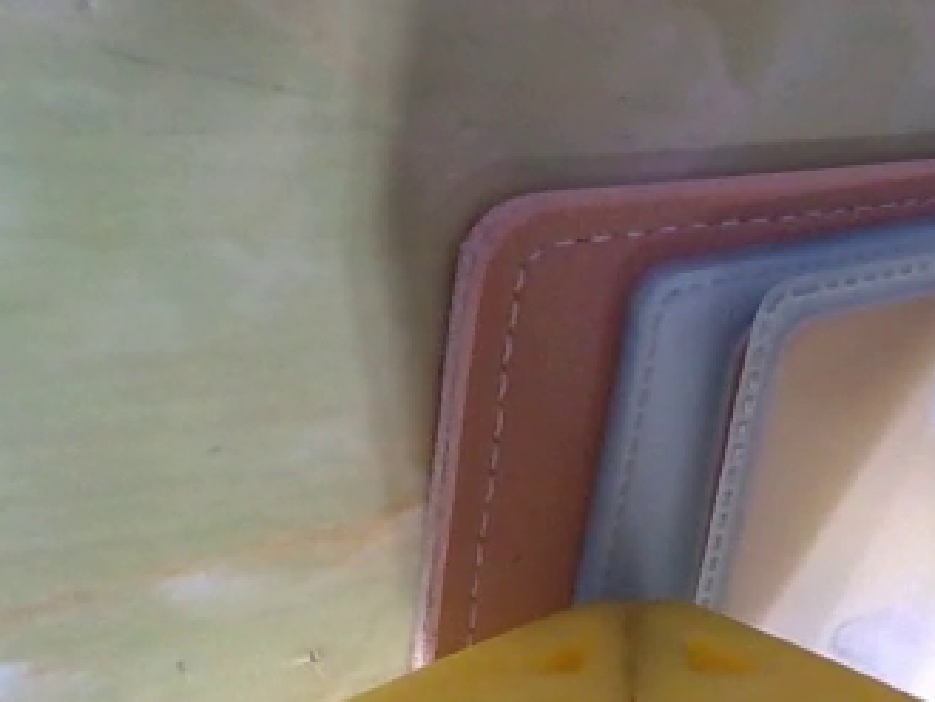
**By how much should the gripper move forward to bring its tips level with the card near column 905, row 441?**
1.2 cm

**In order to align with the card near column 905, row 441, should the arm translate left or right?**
right

